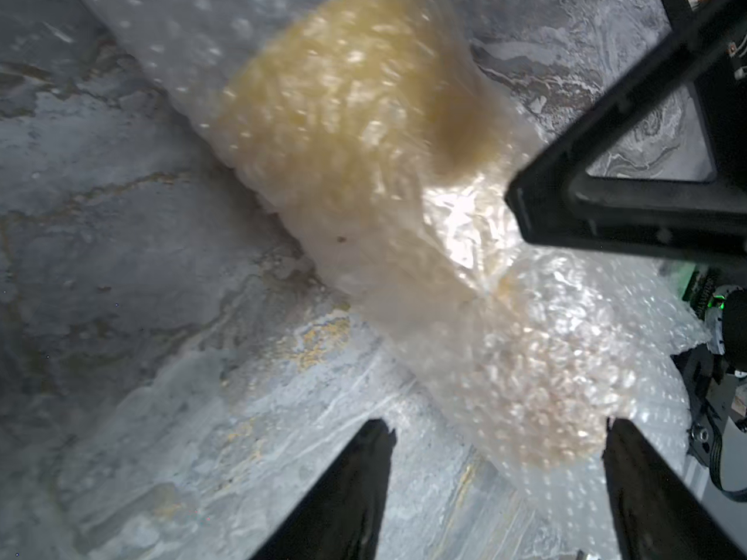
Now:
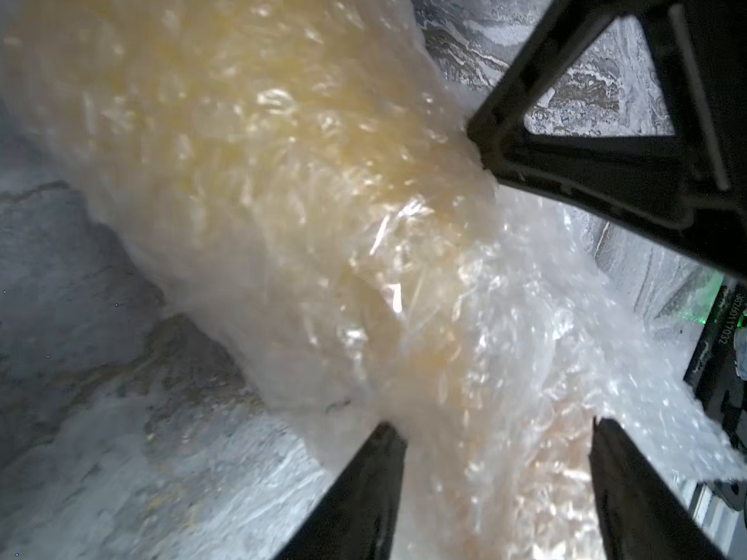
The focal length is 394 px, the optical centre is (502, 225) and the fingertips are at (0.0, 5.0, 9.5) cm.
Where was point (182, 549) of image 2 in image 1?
[251, 475]
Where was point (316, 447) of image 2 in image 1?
[354, 398]
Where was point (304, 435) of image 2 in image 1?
[344, 388]
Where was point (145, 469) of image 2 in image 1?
[221, 409]
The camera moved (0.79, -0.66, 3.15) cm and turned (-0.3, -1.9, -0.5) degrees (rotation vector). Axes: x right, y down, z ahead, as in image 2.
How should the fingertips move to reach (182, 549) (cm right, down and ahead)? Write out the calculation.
Match in image 1: (251, 475)
Lens distortion: small
Without the rotation = (251, 475) rotated by (0.3, 1.9, 0.5) degrees = (268, 465)
Parallax in x = 268 - 182 = 86 px
Pixels from centre = 268 - 502 = -234 px
Depth = (focal length * move right - pixels from centre * move ahead) / parallax = (394 * 0.79 - (-234) * 3.15) / 86 = (311.26 - (-737.1)) / 86 = 1048.36 / 86 = 12.2 cm
Right of the camera ~ -9.9 cm
Down from the camera ~ 9.4 cm
Offset = (right, down, depth) - fingertips = (-9.9, 9.4, 12.2) - (0.0, 5.0, 9.5) = (-9.9, 4.4, 2.7) cm
Between the fingers? no
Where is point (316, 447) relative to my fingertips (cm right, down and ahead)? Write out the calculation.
Match in image 1: (354, 398)
Lens distortion: small
Without the rotation = (354, 398) rotated by (0.3, 1.9, 0.5) degrees = (368, 392)
Parallax in y = 392 - 447 = -55 px
Pixels from centre = 392 - 225 = 167 px
Depth = (focal length * move down - pixels from centre * move ahead) / parallax = (394 * (-0.66) - 167 * 3.15) / (-55) = (-260.04 - 526.05) / (-55) = -786.09 / (-55) = 14.3 cm
Right of the camera ~ -6.8 cm
Down from the camera ~ 7.6 cm
Offset = (right, down, depth) - fingertips = (-6.8, 7.6, 14.3) - (0.0, 5.0, 9.5) = (-6.8, 2.6, 4.8) cm
Between the fingers? no
